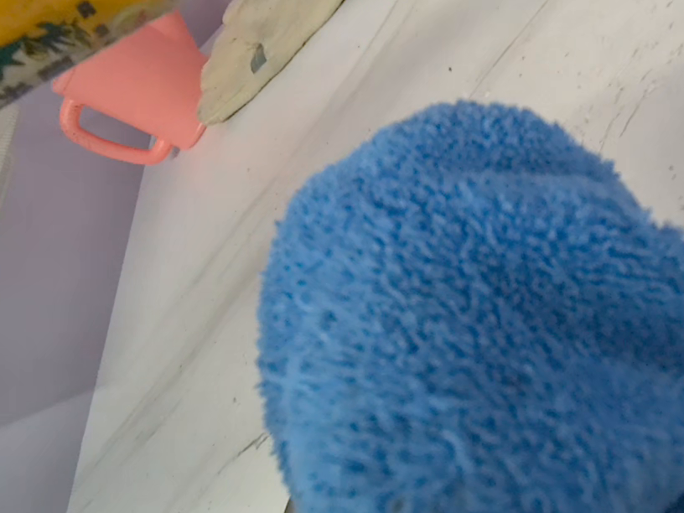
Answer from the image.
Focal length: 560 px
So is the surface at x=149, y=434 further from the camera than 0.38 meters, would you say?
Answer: yes
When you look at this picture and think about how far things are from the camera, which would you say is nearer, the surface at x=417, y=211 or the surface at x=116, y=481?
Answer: the surface at x=417, y=211
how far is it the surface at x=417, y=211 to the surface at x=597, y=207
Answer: roughly 0.024 meters
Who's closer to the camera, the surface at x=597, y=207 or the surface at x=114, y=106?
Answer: the surface at x=597, y=207
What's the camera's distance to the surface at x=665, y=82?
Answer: roughly 0.206 meters
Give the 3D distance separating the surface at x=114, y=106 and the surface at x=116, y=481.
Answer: roughly 0.329 meters
